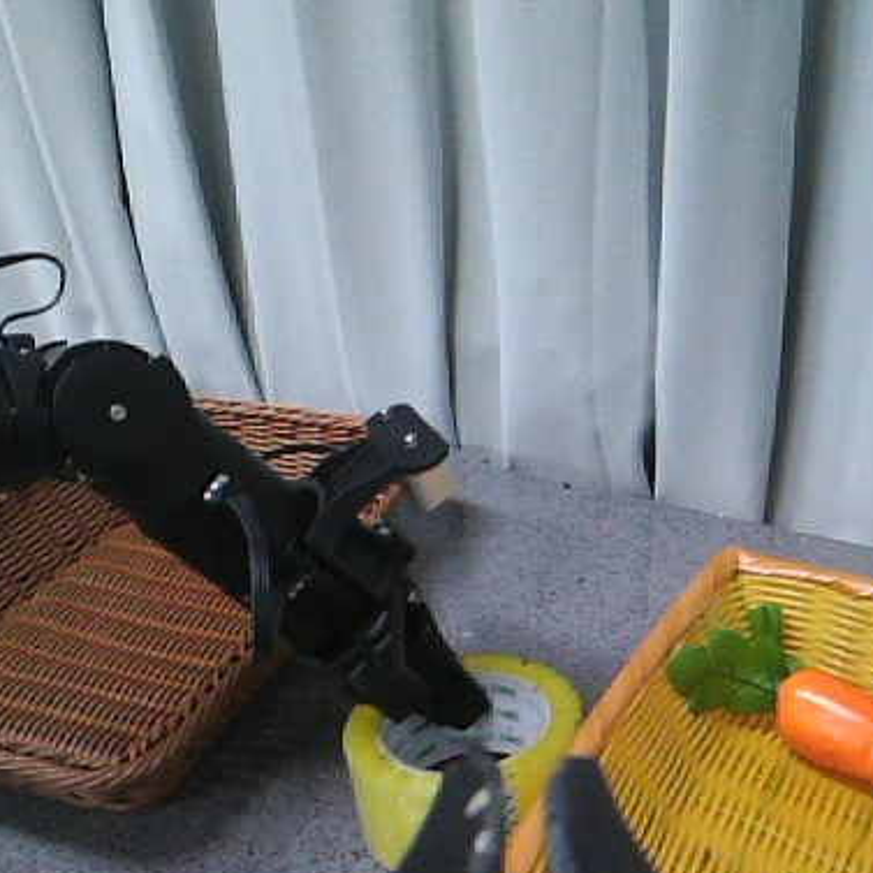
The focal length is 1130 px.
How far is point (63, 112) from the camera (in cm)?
82.4
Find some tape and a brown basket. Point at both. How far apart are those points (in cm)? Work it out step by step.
Tape: pixel (394, 758), depth ≈ 50.3 cm
Brown basket: pixel (33, 649), depth ≈ 64.7 cm
Difference across the image ≈ 22.2 cm
Depth difference = 64.7 − 50.3 = 14.4 cm
Distance = √(difference across the image² + depth difference²) = √(22.2² + 14.4²) = 26.5 cm
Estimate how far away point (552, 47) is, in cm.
64.5
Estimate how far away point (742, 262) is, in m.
0.666
